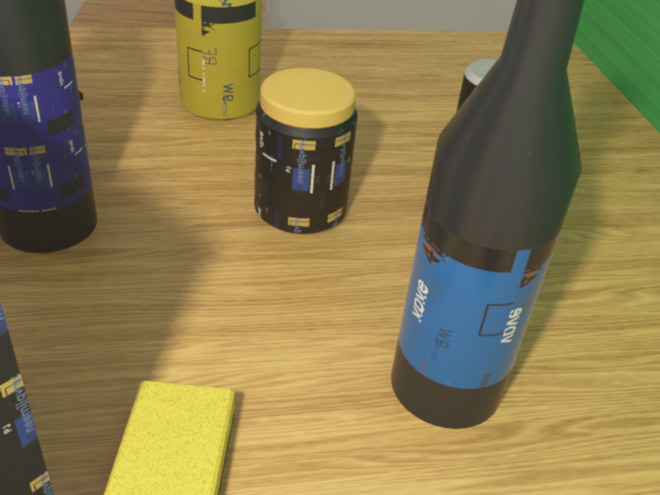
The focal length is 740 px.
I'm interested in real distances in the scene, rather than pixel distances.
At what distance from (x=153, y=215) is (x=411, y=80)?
14.78 inches

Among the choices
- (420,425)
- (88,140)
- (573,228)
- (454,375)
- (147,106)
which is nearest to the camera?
(454,375)

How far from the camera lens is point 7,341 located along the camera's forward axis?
0.280 metres

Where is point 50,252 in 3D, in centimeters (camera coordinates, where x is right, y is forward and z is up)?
(-21.8, 58.1, -0.4)

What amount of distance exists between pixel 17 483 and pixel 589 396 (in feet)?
1.201

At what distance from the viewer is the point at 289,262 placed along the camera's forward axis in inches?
23.41

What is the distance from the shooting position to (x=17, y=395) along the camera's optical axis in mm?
297

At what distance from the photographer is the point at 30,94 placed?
19.59 inches

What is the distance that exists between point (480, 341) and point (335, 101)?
0.229 m

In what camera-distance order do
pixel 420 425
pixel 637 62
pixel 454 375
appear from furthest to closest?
pixel 637 62 → pixel 420 425 → pixel 454 375

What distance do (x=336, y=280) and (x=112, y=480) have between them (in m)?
0.239

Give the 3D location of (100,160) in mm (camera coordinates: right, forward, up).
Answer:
(-211, 684, 80)

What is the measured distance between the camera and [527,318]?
43.7 cm

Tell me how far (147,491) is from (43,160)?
0.839 ft

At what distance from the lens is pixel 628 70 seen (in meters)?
0.863

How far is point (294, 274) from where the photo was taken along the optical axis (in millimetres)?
584

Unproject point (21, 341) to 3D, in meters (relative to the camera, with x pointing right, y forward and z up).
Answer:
(-0.210, 0.508, -0.064)

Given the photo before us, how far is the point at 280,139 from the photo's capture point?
1.850 feet

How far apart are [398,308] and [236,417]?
15.6 centimetres

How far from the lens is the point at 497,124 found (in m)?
0.358

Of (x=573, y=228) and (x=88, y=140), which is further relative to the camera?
(x=88, y=140)

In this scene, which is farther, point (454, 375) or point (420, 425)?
point (420, 425)
